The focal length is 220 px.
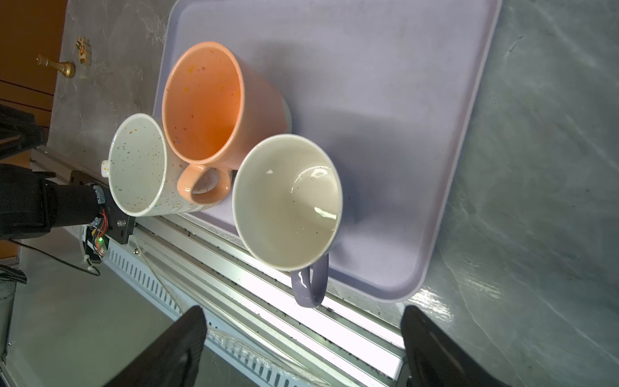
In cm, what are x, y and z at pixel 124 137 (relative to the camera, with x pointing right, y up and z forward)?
(-18.7, 5.3, 21.9)

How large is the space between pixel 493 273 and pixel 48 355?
80.3 cm

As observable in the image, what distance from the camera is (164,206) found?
201 mm

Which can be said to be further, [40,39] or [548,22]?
[40,39]

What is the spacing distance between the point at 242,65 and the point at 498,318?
27.0 cm

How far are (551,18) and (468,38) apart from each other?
0.052 meters

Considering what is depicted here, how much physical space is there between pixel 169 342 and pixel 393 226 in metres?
0.183

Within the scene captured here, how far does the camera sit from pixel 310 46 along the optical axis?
0.784ft

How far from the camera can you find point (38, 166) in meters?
0.493

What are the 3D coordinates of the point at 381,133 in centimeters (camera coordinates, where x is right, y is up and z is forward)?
(6.7, 5.3, 21.2)

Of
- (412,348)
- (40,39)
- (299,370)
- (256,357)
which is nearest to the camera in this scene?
(412,348)

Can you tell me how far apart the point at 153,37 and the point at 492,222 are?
491 mm

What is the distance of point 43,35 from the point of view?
434 mm

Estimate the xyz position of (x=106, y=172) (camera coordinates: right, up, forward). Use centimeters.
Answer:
(-21.7, 2.1, 23.2)

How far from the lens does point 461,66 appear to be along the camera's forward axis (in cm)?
18.8

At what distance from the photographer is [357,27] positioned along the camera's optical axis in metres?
0.220

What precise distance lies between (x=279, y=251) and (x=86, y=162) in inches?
18.79

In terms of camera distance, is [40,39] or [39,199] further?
[40,39]

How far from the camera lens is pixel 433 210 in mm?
194

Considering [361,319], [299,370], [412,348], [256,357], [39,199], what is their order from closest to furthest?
[412,348]
[361,319]
[299,370]
[256,357]
[39,199]

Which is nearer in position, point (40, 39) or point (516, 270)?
point (516, 270)

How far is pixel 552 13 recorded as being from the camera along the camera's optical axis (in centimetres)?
17.0

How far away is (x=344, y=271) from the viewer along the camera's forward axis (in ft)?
0.738
